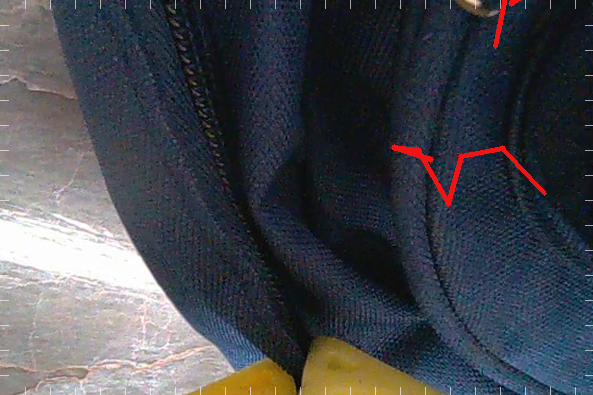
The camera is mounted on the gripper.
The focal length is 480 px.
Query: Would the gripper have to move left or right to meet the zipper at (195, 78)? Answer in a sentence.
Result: To center on the zipper at (195, 78), the arm must translate left.
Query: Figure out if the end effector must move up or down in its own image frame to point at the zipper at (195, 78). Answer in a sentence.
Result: Judging by the wrist camera, the tool tip reaches alignment with the zipper at (195, 78) by moving up.
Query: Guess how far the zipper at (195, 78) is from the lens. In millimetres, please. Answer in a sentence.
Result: From the viewpoint of this photo, the zipper at (195, 78) is 93 millimeters away.
